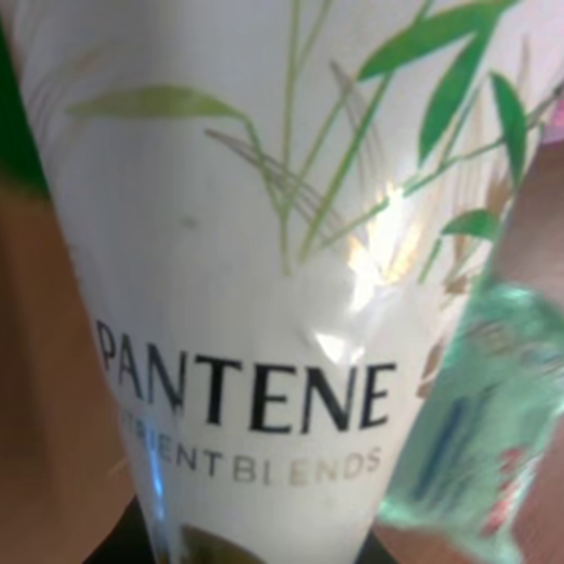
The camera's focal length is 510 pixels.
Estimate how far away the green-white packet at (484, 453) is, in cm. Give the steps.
Actual span ≈ 12.3 cm
Edge pixels: (443, 532), (559, 310)
Apparent span = √((559 − 443)² + (532 − 310)²) = 250 px
Distance from the camera = focal length × actual span / apparent span = 510 × 12.3 / 250 = 25.1 cm
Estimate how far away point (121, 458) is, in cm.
24.9
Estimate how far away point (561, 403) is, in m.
0.24
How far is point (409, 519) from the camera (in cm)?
25.1
